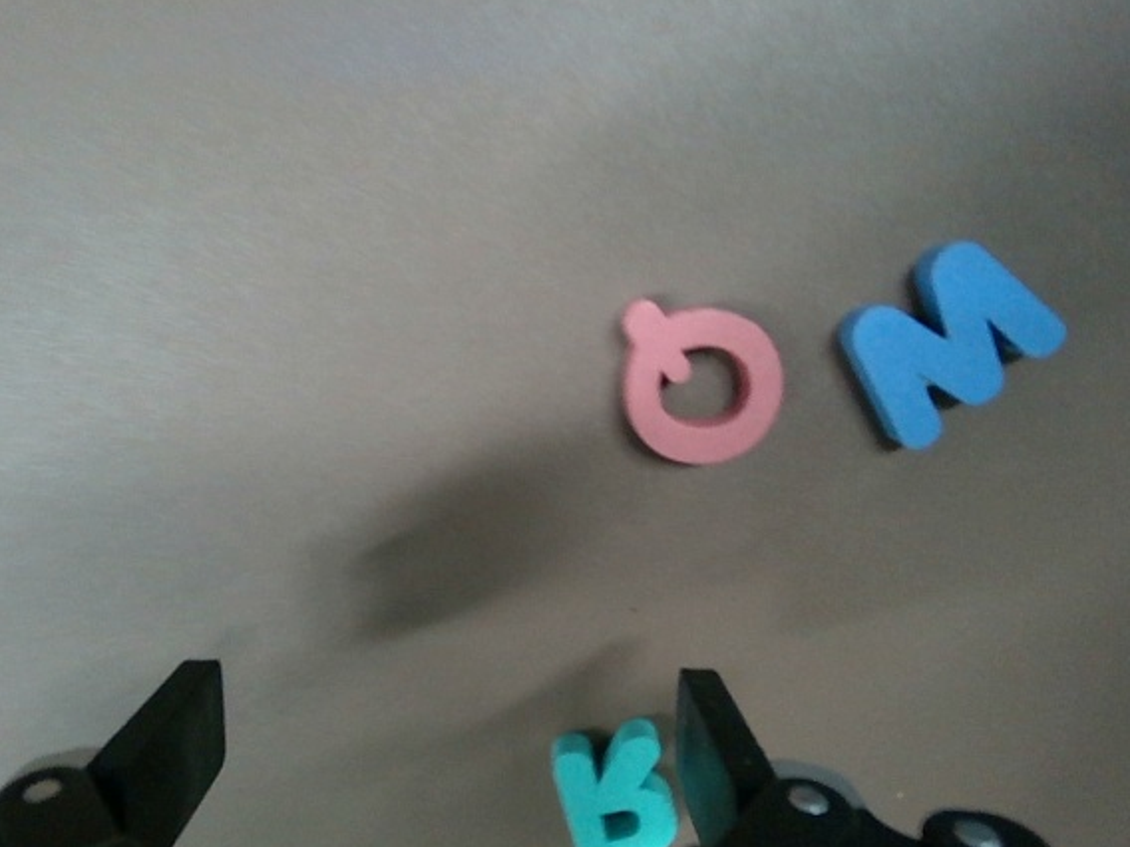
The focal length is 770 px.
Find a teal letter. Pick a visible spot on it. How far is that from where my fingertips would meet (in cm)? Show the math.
Where the fingertips would meet: at (451, 705), depth ≈ 16.4 cm
Teal letter: at (619, 804), depth ≈ 17.8 cm
Ahead = object depth - fingertip depth = 17.8 - 16.4 = 1.4 cm
Right of the fingertips ≈ 3.8 cm
Down from the fingertips ≈ 2.8 cm
Total distance = √(ahead² + right² + down²) = √(1.4² + 3.8² + 2.8²) = 4.9 cm
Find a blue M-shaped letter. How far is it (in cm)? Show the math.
Pixel: (977, 301)
Opposite edges: (867, 395), (1020, 280)
Span in the image = √((1020 - 867)² + (395 - 280)²) = 191 px
Real span ≈ 3.6 cm
Depth = focal length · real span / span in the image = 770 · 3.6 / 191 = 14.5 cm
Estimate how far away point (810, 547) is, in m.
0.173
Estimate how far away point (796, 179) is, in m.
0.155
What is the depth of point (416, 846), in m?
0.193
